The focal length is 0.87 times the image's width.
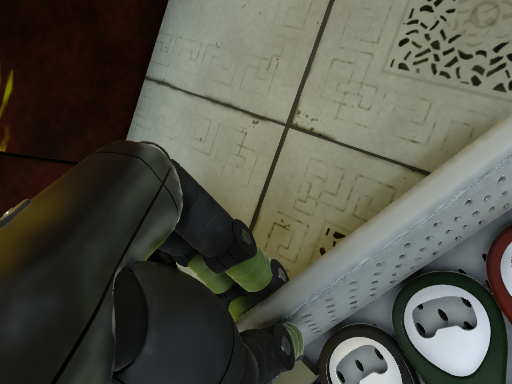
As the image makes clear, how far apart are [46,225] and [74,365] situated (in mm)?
31

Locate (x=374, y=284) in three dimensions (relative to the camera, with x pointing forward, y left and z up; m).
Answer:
(0.202, -0.053, -0.042)

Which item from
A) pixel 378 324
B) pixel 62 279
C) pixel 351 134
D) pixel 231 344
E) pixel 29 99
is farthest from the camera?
pixel 29 99

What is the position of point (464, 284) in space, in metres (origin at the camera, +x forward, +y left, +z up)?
(0.207, -0.096, -0.043)

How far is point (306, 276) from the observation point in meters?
0.167

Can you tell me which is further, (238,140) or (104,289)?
(238,140)

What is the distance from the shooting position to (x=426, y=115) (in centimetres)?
23.3

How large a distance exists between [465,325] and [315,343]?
3.10 inches

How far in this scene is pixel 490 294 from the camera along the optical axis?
203 mm

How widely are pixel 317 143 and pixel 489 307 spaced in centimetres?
12.3

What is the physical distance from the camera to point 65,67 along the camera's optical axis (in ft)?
0.947

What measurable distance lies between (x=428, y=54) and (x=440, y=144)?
48 millimetres

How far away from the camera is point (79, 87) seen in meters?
0.301

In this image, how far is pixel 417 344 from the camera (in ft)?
0.718

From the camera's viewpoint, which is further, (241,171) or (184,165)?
(184,165)

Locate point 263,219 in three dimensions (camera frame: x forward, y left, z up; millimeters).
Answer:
(280, -5, -17)

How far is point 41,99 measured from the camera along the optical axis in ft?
0.930

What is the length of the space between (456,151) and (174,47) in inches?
8.26

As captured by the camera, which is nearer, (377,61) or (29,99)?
(377,61)

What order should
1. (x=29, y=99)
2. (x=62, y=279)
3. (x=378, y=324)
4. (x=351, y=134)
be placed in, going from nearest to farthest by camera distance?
(x=62, y=279), (x=378, y=324), (x=351, y=134), (x=29, y=99)

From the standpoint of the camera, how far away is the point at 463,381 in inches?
8.09

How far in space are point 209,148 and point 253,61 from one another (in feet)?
0.212

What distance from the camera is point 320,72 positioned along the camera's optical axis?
0.266 m
